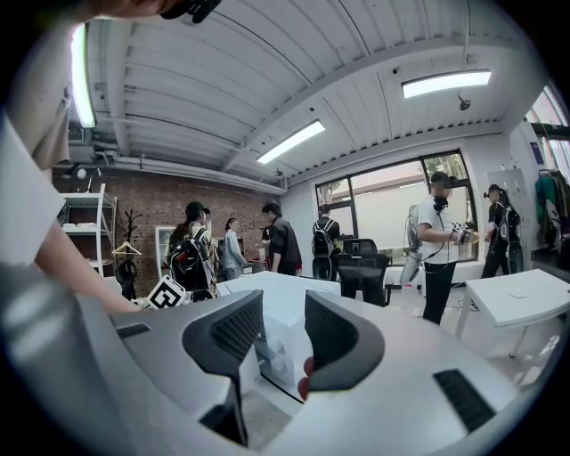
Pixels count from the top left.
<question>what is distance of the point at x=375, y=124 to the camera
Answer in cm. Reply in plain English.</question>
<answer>The distance between the lens and the point at x=375, y=124 is 169.6 cm.</answer>
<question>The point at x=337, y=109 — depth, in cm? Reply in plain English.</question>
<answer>The z-distance from the camera to the point at x=337, y=109 is 149.3 cm.</answer>
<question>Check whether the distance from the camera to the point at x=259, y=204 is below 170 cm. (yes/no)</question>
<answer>No</answer>
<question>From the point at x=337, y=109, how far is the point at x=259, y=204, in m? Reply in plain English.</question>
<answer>In the real scene, the point at x=337, y=109 and the point at x=259, y=204 are separated by 2.838 m, point to point.</answer>
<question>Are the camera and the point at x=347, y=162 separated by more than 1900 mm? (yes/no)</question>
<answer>Yes</answer>
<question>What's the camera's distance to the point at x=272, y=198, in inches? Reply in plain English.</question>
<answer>The distance from the camera to the point at x=272, y=198 is 159.1 in.</answer>
